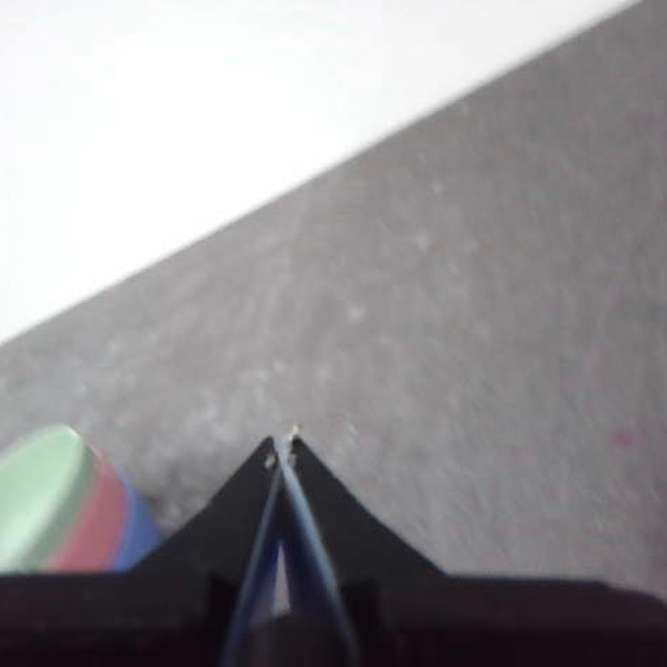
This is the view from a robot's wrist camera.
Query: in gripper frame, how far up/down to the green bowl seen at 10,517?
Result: The gripper should go 19.9 centimeters down.
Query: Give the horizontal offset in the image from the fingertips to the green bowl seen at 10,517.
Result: Around 18.3 centimeters to the left.
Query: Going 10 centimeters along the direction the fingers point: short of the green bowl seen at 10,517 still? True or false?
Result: True
